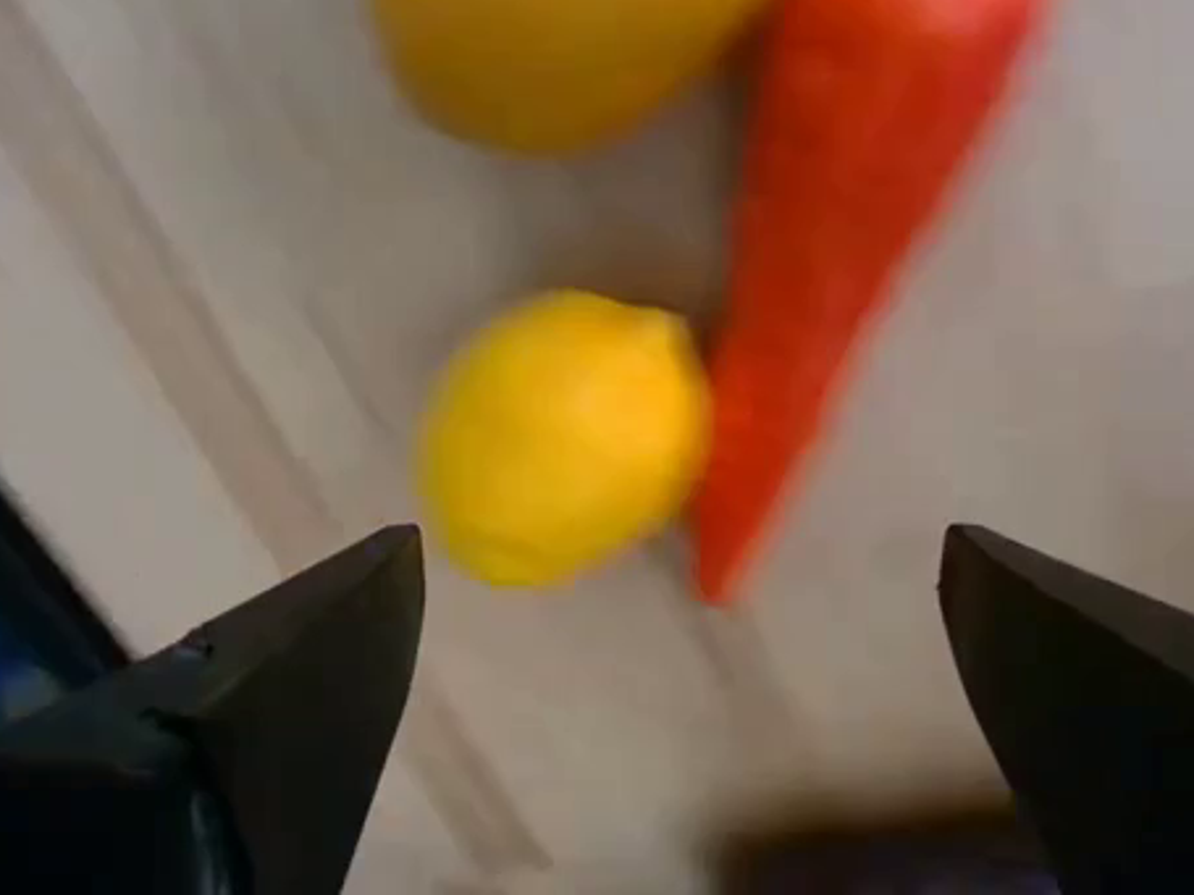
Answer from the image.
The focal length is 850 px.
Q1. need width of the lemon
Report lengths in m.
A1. 0.067 metres

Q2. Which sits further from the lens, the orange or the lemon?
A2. the lemon

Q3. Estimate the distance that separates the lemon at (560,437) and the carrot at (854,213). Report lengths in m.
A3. 0.068 metres

